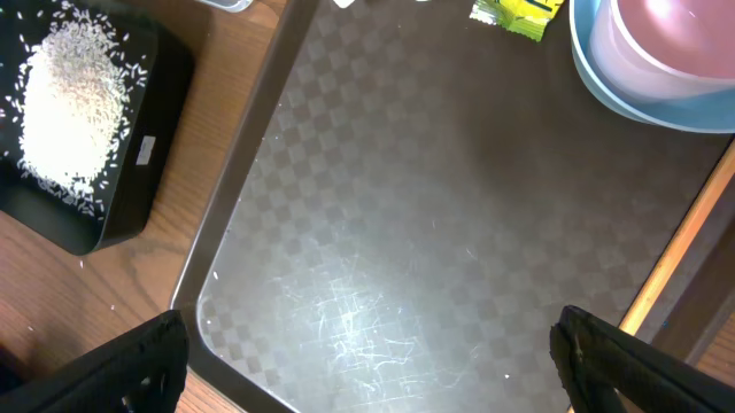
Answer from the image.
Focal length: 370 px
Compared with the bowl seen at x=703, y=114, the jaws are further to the left in the image.
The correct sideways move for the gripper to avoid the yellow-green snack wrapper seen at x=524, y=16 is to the left.
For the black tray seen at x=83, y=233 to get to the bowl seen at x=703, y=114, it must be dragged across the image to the right.
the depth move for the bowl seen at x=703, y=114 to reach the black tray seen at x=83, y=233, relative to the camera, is farther
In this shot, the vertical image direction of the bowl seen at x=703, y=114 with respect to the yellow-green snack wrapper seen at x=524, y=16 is down.
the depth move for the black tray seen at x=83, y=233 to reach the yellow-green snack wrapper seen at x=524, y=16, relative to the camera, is closer
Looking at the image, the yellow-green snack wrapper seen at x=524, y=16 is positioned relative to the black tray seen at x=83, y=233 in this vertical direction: up.
